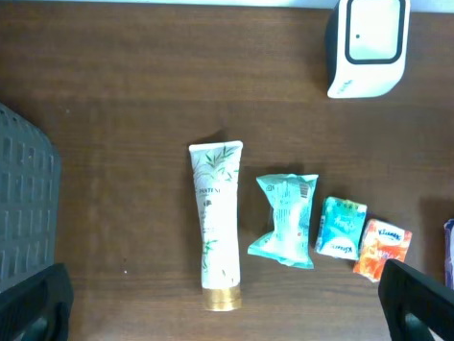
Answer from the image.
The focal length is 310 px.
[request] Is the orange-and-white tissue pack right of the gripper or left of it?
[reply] right
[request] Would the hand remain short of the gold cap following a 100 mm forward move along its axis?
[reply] yes
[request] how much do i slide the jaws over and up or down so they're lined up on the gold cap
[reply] 7 mm to the left, then 236 mm down
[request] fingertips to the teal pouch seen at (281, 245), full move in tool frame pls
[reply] 66 mm to the right, then 181 mm down, then 233 mm forward
